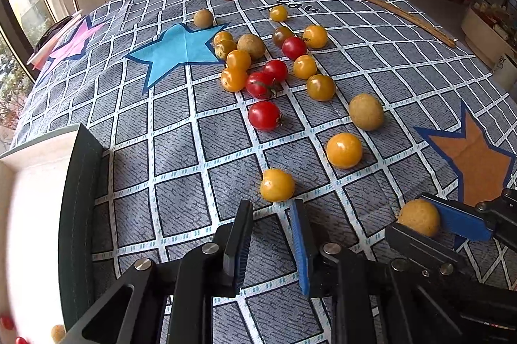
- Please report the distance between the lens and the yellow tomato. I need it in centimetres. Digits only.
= 12
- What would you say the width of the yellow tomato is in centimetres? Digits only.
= 2
